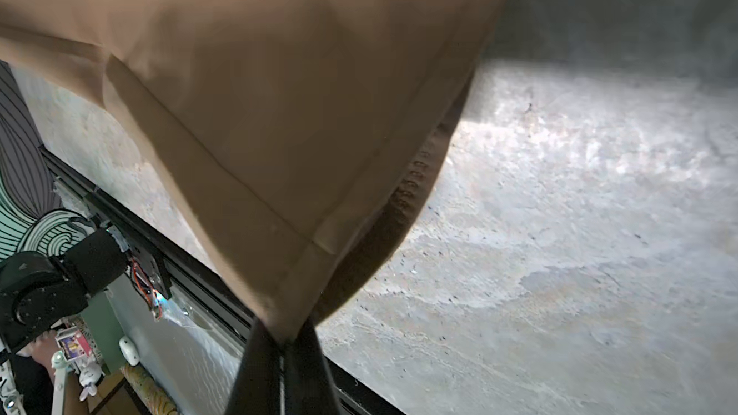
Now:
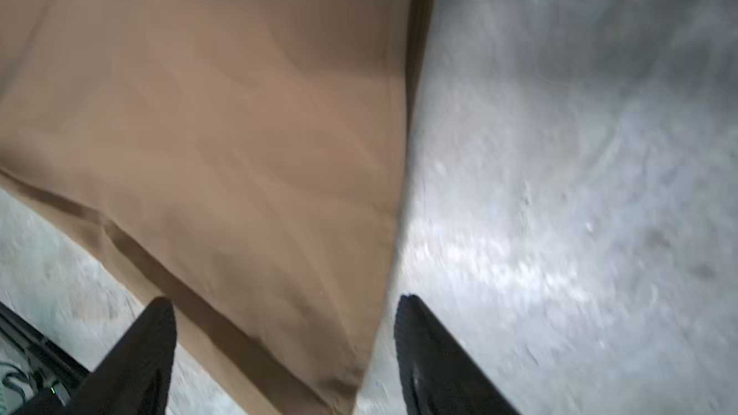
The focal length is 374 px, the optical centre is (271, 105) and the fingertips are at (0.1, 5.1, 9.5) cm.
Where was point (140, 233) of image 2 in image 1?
[131, 54]
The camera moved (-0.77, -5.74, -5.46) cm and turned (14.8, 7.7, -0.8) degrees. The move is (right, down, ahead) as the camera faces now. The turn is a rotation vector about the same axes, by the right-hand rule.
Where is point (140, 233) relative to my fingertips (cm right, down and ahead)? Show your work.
In image 1: (131, 54)
Lens distortion: small, but non-square pixels can throw off triangulation
Estimated depth ≈ 26.9 cm
Right of the camera ≈ -9.5 cm
Down from the camera ≈ 8.6 cm
Offset = (right, down, depth) − fingertips = (-9.5, 8.6, 26.9) − (0.1, 5.1, 9.5) = (-9.6, 3.5, 17.4) cm
Would the fingertips close on that exact spot? no
